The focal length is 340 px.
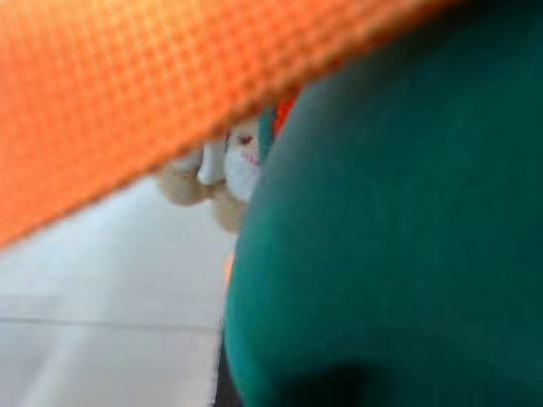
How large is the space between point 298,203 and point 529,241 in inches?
1.48

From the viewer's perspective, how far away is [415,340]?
0.057 metres

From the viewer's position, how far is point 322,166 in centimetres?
6.3

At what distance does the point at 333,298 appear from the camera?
0.060 m

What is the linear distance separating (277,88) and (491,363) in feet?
0.175

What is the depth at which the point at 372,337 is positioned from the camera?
60 mm

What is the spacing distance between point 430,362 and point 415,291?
0.013 metres

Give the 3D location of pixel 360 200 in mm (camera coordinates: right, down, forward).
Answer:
(16, 0, 57)

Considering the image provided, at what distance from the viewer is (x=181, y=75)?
5.0cm

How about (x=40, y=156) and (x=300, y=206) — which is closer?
(x=40, y=156)

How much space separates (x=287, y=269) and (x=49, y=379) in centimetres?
23.7

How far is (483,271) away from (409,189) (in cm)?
1.6

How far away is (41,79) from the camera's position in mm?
47

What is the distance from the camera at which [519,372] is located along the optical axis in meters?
0.048

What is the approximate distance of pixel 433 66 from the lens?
0.049 metres

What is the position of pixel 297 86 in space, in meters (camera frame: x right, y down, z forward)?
(0.005, -0.018, 0.052)

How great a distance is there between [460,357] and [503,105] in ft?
0.129

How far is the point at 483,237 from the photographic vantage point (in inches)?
1.93

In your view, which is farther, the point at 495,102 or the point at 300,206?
the point at 300,206

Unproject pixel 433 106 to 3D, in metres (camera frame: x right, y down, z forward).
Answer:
(0.024, -0.014, 0.049)
